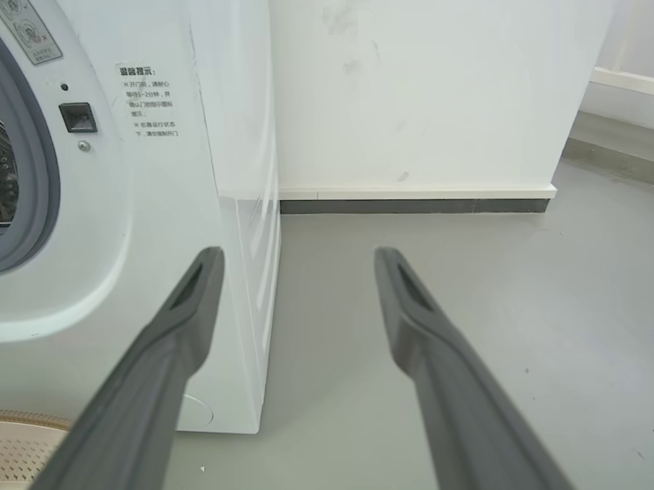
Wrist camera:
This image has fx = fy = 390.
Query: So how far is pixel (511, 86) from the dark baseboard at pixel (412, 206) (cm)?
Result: around 33.9 cm
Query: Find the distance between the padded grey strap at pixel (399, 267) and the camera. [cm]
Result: I don't see the padded grey strap anywhere in the frame.
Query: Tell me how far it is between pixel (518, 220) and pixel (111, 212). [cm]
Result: around 96.8 cm
